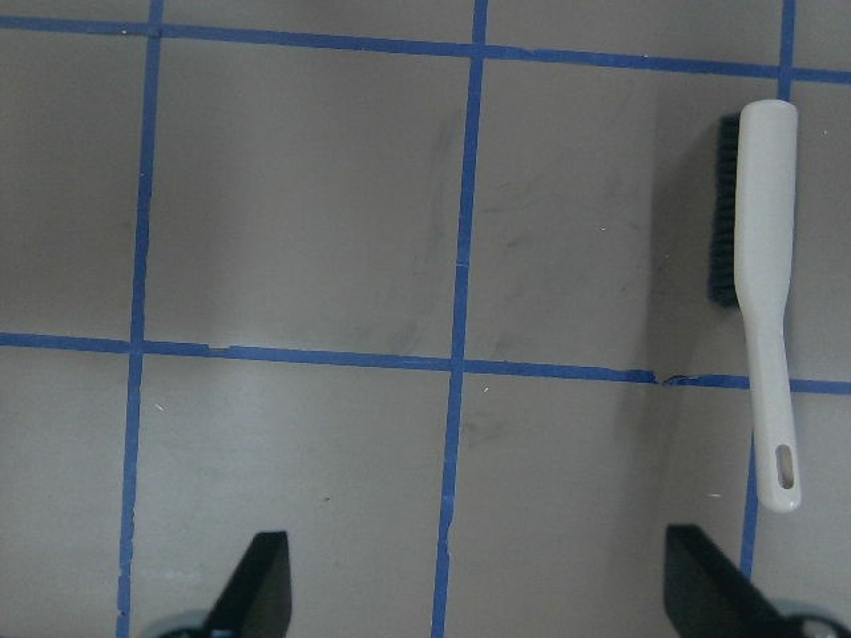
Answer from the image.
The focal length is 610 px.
[request] How far does the arm still need to advance before the fingertips are even with the handle at x=775, y=445?
[reply] 23.4 centimetres
[request] I need to line up with the handle at x=775, y=445. How far sideways?
[reply] right: 21.2 centimetres
